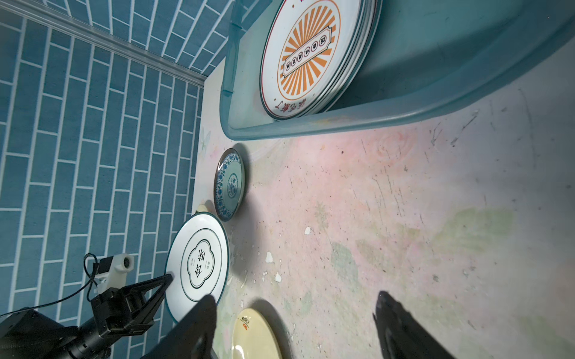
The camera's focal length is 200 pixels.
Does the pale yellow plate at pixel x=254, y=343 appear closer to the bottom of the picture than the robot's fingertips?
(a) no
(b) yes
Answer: (b) yes
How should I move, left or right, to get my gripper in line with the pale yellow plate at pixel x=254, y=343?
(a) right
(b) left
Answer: (b) left
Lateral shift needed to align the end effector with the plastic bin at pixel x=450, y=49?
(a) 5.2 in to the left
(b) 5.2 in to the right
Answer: (b) 5.2 in to the right
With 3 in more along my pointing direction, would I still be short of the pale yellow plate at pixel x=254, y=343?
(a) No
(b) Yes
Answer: (b) Yes
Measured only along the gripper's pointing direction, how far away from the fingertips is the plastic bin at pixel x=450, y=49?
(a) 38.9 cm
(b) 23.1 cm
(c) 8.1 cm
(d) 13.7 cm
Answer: (d) 13.7 cm
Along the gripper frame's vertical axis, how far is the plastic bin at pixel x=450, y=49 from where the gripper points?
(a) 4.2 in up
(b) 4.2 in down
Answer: (a) 4.2 in up
